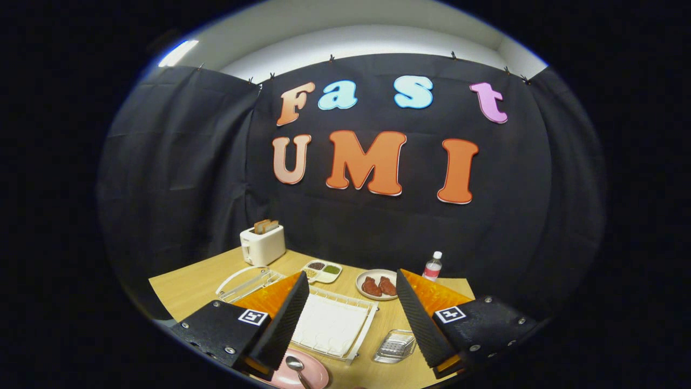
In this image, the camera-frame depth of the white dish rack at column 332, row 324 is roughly 36.4 cm.
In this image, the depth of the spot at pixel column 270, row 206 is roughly 96.7 cm.
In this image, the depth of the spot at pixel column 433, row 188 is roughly 63.0 cm.
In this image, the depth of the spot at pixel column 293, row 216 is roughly 90.4 cm.
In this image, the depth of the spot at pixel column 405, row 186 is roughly 67.0 cm.
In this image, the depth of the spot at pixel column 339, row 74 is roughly 71.3 cm.
